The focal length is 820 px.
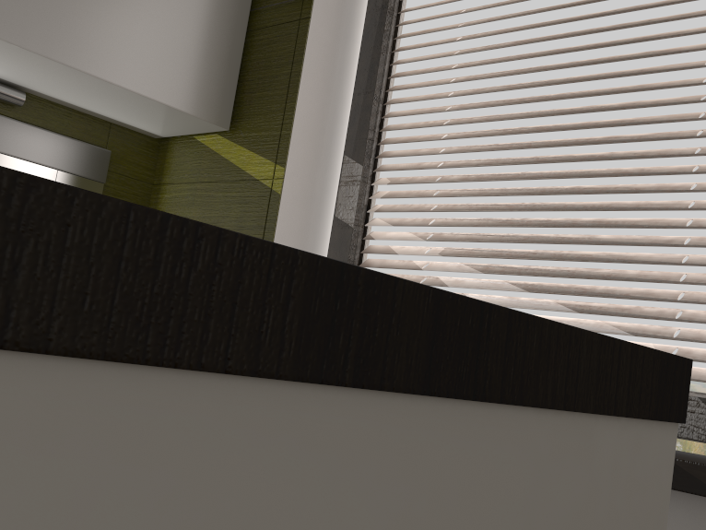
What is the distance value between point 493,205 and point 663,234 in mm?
10010

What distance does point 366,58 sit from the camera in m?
2.12

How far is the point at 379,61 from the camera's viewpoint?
209cm

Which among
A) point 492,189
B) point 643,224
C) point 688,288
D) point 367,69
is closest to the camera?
point 643,224

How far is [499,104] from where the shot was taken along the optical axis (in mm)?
1850

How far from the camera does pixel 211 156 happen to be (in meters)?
2.23

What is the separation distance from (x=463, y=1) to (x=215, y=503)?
445 inches

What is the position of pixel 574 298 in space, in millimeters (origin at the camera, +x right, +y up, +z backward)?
(2958, -443, -10772)

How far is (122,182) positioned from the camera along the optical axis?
2.32 meters

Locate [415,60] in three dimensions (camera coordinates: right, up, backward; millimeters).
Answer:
(156, 512, -2052)

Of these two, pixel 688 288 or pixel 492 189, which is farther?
pixel 688 288

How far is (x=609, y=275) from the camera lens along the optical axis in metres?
1.60

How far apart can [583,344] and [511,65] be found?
11.0 meters

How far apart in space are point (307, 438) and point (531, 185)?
10.8 metres

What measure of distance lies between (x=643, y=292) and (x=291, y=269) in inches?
53.2

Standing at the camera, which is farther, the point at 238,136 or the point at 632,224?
the point at 238,136

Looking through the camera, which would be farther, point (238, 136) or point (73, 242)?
point (238, 136)

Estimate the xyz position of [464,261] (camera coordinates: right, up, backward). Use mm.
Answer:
(1449, 48, -10604)

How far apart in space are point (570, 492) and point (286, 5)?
183 centimetres

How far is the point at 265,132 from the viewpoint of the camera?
2.09 metres

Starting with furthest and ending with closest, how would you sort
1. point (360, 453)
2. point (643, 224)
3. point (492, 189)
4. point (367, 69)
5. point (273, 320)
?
point (367, 69)
point (492, 189)
point (643, 224)
point (360, 453)
point (273, 320)

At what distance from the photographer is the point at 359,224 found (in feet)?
6.73

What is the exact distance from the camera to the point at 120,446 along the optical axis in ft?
0.93
